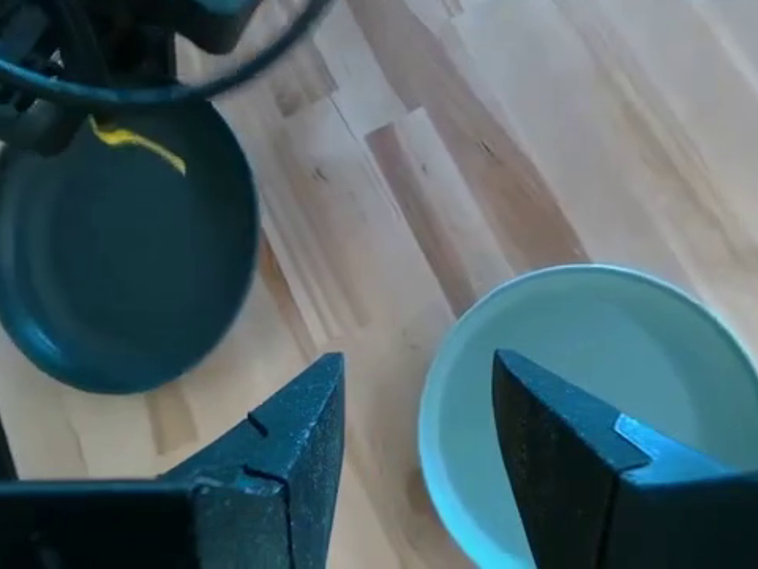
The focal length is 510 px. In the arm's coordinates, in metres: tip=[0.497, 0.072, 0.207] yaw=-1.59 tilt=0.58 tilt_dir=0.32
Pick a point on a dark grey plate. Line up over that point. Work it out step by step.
Dark grey plate: pixel (119, 239)
Spot straight below the gripper: (463, 380)
Error right in the image ≈ -0.230 m
Error up in the image ≈ 0.093 m
Image right, in the arm's axes = (cos(yaw), sin(yaw)) = (cos(-1.59), sin(-1.59)) = (-0.019, -1.000)
Image up, in the arm's axes = (-sin(yaw), cos(yaw)) = (1.000, -0.019)
Move = error right * image right + error up * image up = -0.230 * (-0.019, -1.000) + 0.093 * (1.000, -0.019) = (0.097, 0.228) m
Goal = tip + move = (0.497, 0.072) + (0.097, 0.228) = (0.594, 0.300) m
Length of the move = sqrt(0.097^2 + 0.228^2) = 0.248 m
Lined up already (within 0.02 m)? 0.248 >= 0.02, so no
